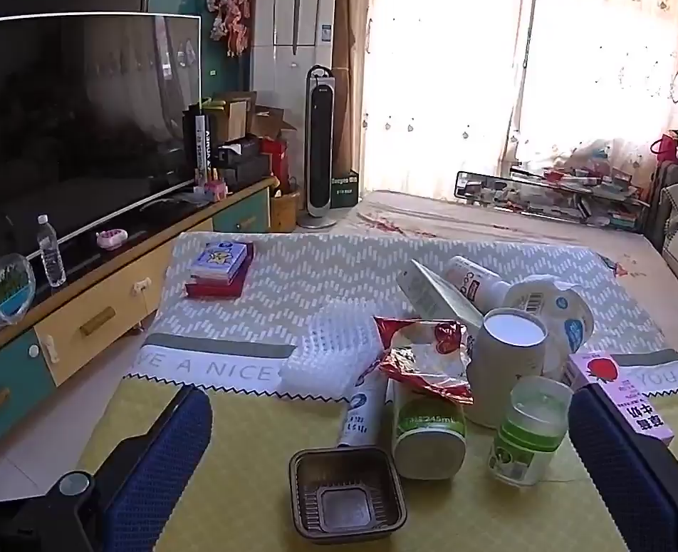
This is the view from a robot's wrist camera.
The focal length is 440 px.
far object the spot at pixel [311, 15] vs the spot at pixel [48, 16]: the spot at pixel [311, 15]
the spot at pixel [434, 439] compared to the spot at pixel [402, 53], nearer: the spot at pixel [434, 439]
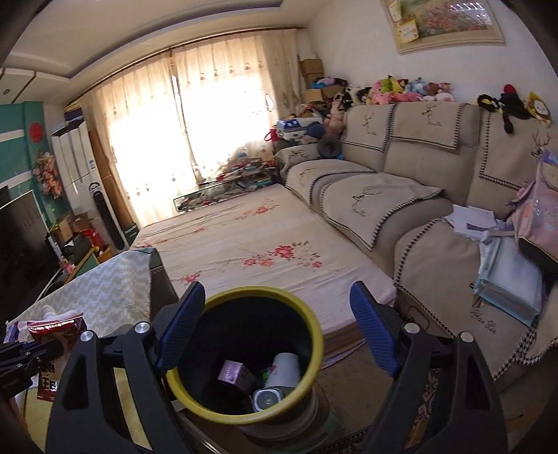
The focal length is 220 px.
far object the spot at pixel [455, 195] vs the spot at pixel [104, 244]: the spot at pixel [104, 244]
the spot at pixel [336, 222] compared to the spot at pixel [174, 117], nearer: the spot at pixel [336, 222]
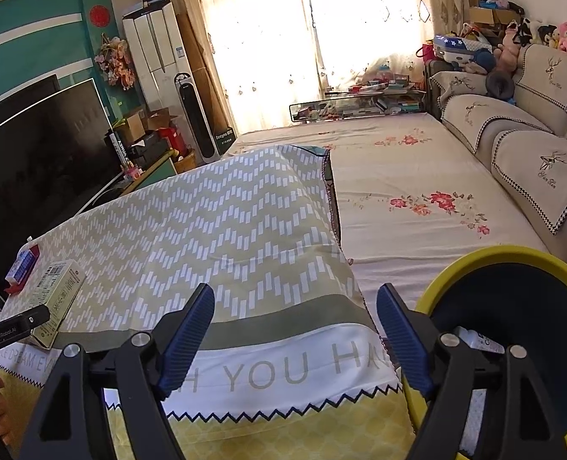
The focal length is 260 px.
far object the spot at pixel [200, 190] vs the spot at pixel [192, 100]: the spot at pixel [192, 100]
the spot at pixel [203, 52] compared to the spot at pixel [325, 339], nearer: the spot at pixel [325, 339]
